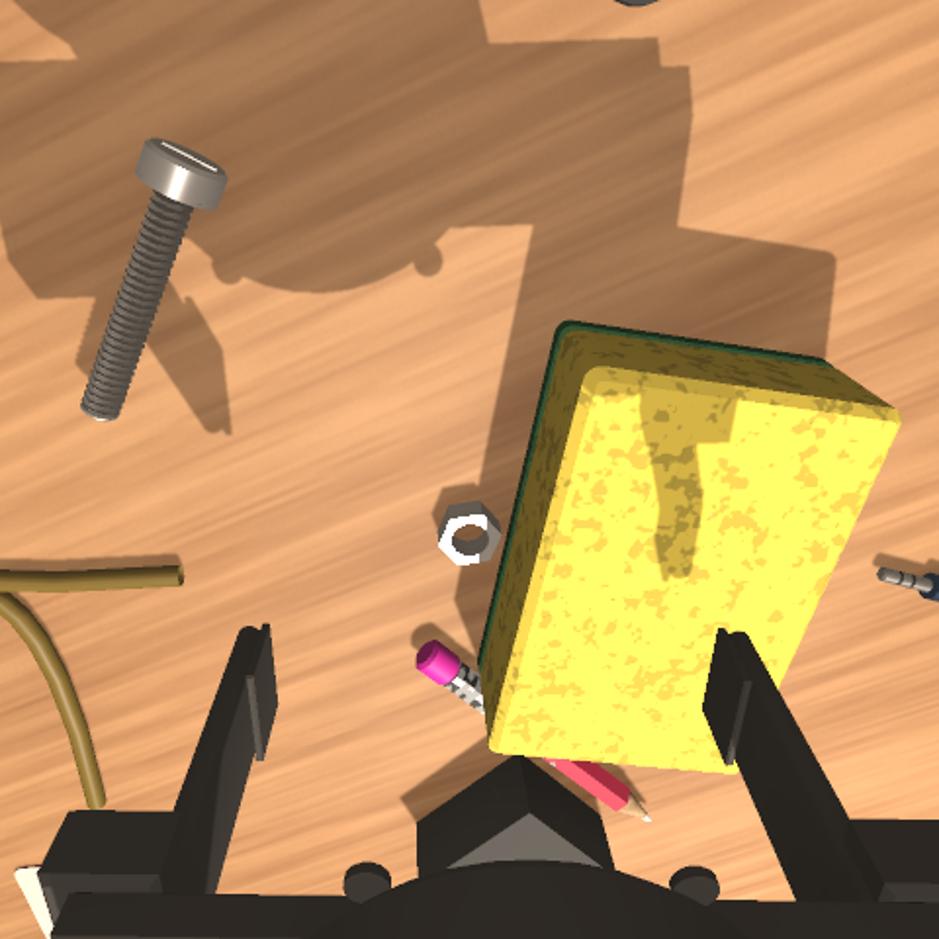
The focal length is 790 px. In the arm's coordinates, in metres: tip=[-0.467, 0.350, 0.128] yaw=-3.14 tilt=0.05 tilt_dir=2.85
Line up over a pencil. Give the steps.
Pencil: pixel (470, 689)
Going straight down, the gripper lands at: (469, 524)
Offset right in the picture: about 0.001 m
Offset up in the picture: about -0.044 m
Picture right, in the arm's axes = (cos(yaw), sin(yaw)) = (cos(-3.14), sin(-3.14)) = (-1.000, -0.002)
Picture up, in the arm's axes = (-sin(yaw), cos(yaw)) = (0.002, -1.000)
Move = offset right * picture right + offset up * picture up = 0.001 * (-1.000, -0.002) + (-0.044) * (0.002, -1.000) = (-0.001, 0.044) m
Goal = tip + move = (-0.467, 0.350) + (-0.001, 0.044) = (-0.468, 0.394) m
Length of the move = sqrt((-0.001)^2 + 0.044^2) = 0.044 m
Lined up already (within 0.02 m)? 0.044 >= 0.02, so no
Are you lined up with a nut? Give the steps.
Nut: pixel (476, 546)
Going straight down, the gripper lands at: (469, 524)
Offset right in the picture: about 0.001 m
Offset up in the picture: about -0.004 m
Picture right, in the arm's axes = (cos(yaw), sin(yaw)) = (cos(-3.14), sin(-3.14)) = (-1.000, -0.002)
Picture up, in the arm's axes = (-sin(yaw), cos(yaw)) = (0.002, -1.000)
Move = offset right * picture right + offset up * picture up = 0.001 * (-1.000, -0.002) + (-0.004) * (0.002, -1.000) = (-0.001, 0.004) m
Goal = tip + move = (-0.467, 0.350) + (-0.001, 0.004) = (-0.468, 0.354) m
Length of the move = sqrt((-0.001)^2 + 0.004^2) = 0.004 m
Lined up (within 0.02 m)? 0.004 < 0.02, so yes
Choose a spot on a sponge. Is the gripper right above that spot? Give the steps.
Sponge: pixel (666, 536)
Going straight down, the gripper lands at: (469, 524)
Offset right in the picture: about 0.035 m
Offset up in the picture: about 0.016 m
Picture right, in the arm's axes = (cos(yaw), sin(yaw)) = (cos(-3.14), sin(-3.14)) = (-1.000, -0.002)
Picture up, in the arm's axes = (-sin(yaw), cos(yaw)) = (0.002, -1.000)
Move = offset right * picture right + offset up * picture up = 0.035 * (-1.000, -0.002) + 0.016 * (0.002, -1.000) = (-0.035, -0.016) m
Goal = tip + move = (-0.467, 0.350) + (-0.035, -0.016) = (-0.502, 0.334) m
Length of the move = sqrt((-0.035)^2 + (-0.016)^2) = 0.038 m
Lined up (within 0.02 m)? 0.038 >= 0.02, so no
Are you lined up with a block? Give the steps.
Block: pixel (511, 822)
Going straight down, the gripper lands at: (469, 524)
Offset right in the picture: about 0.012 m
Offset up in the picture: about -0.079 m
Picture right, in the arm's axes = (cos(yaw), sin(yaw)) = (cos(-3.14), sin(-3.14)) = (-1.000, -0.002)
Picture up, in the arm's axes = (-sin(yaw), cos(yaw)) = (0.002, -1.000)
Move = offset right * picture right + offset up * picture up = 0.012 * (-1.000, -0.002) + (-0.079) * (0.002, -1.000) = (-0.012, 0.079) m
Goal = tip + move = (-0.467, 0.350) + (-0.012, 0.079) = (-0.479, 0.429) m
Length of the move = sqrt((-0.012)^2 + 0.079^2) = 0.080 m
Lined up (within 0.02 m)? 0.080 >= 0.02, so no
